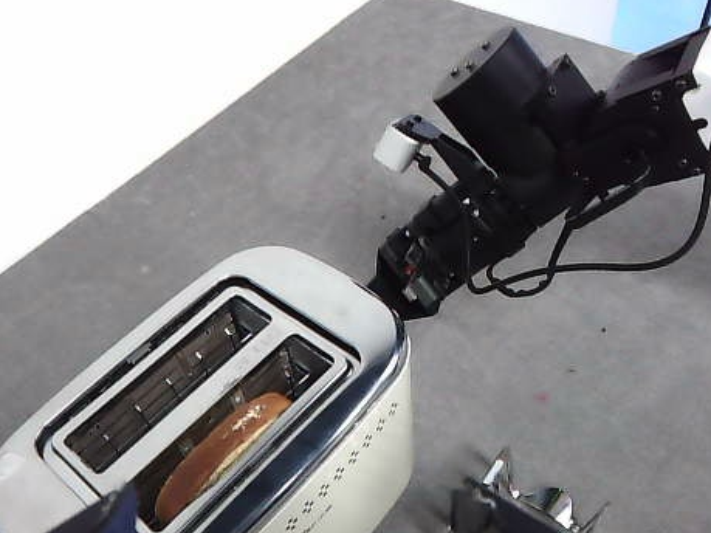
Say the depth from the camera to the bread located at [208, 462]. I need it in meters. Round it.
Its depth is about 0.39m.
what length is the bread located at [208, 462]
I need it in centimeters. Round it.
Roughly 10cm.
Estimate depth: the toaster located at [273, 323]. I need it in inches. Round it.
Estimated at 17in.
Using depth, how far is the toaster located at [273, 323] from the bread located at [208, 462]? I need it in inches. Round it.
Somewhere around 4in.
